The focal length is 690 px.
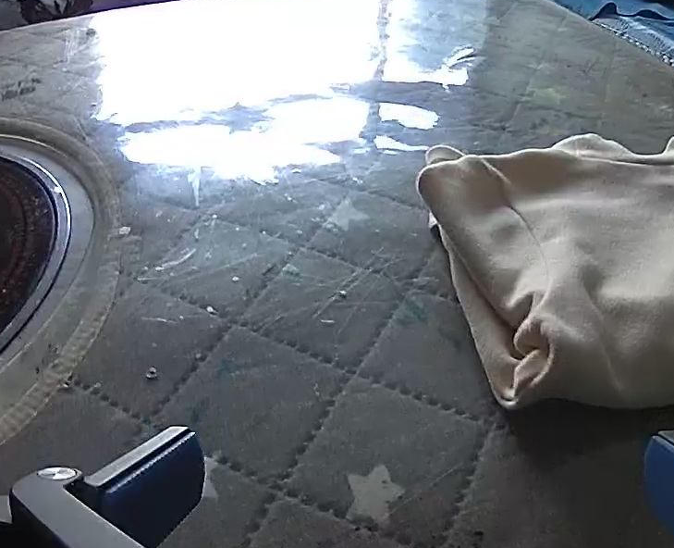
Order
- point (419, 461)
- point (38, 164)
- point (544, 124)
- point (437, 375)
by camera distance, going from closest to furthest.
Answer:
point (419, 461) < point (437, 375) < point (38, 164) < point (544, 124)

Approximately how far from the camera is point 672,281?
250mm

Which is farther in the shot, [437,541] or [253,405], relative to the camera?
[253,405]

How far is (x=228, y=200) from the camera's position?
33.3cm

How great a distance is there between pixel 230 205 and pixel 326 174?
56mm

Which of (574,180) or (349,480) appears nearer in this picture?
(349,480)

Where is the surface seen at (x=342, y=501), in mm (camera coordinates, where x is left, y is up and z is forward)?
(-1, -70, 205)

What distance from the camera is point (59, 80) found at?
455 mm

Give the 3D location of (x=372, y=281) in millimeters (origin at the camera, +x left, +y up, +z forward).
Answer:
(-15, -3, 288)

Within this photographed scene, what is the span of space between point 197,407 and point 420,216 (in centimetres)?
15.0

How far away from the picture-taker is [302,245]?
0.306 metres

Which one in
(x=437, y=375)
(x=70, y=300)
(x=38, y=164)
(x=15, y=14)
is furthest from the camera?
(x=15, y=14)

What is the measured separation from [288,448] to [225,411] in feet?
0.089

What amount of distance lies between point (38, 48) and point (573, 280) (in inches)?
18.69

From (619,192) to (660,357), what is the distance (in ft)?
0.387

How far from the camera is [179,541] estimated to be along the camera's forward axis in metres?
0.191

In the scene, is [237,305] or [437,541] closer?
[437,541]

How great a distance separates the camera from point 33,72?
0.469m

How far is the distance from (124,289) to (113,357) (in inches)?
1.54

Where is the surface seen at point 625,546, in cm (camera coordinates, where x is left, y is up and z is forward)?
(-8.7, -8.6, 18.8)

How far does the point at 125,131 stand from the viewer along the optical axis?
39.1 centimetres

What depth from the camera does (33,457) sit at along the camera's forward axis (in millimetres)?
211

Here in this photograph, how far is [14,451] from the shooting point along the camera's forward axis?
0.698 ft
